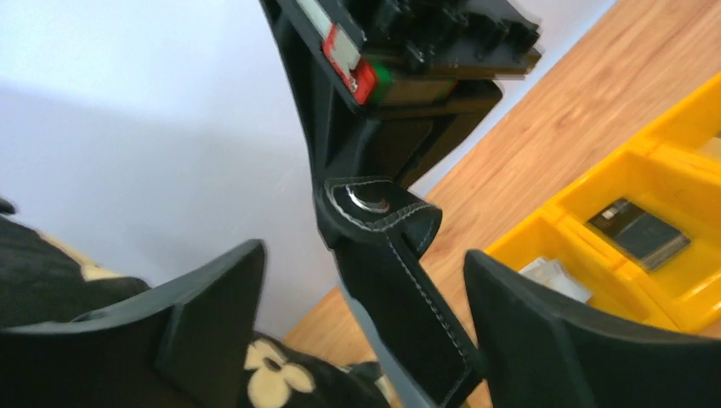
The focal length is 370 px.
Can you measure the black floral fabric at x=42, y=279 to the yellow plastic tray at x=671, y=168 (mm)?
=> 567 mm
